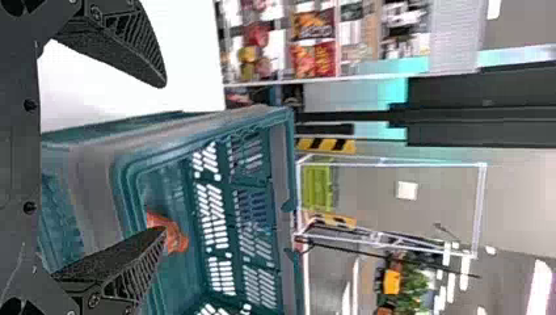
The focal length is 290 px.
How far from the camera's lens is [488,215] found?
1.831m

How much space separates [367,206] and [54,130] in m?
2.118

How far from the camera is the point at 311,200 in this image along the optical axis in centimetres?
206.6

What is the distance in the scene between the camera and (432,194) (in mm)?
1960

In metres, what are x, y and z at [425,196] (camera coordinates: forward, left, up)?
(1.981, -1.033, -0.279)

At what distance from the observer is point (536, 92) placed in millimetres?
1059

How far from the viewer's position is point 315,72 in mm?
1432

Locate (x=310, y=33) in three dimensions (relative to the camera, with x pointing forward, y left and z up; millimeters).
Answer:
(1371, -155, 595)

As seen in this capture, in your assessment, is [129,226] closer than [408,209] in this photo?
Yes

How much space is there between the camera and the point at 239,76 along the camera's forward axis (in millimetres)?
1569

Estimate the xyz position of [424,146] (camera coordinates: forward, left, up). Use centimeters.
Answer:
(134.0, -69.2, 4.8)

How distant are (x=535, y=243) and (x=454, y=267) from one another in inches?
163.85

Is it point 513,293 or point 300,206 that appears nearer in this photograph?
point 300,206

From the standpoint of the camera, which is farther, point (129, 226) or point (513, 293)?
point (513, 293)

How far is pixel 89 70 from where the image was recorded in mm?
403

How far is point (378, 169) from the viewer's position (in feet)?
6.855

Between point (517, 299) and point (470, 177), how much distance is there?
341.9 cm

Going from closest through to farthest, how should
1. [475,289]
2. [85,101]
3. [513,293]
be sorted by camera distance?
[85,101]
[513,293]
[475,289]

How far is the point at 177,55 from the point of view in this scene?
0.558m

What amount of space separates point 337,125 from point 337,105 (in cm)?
55.1

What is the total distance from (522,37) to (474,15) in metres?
3.670

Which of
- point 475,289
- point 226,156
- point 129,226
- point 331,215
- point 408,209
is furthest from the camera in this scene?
point 475,289

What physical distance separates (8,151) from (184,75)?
21.06 inches
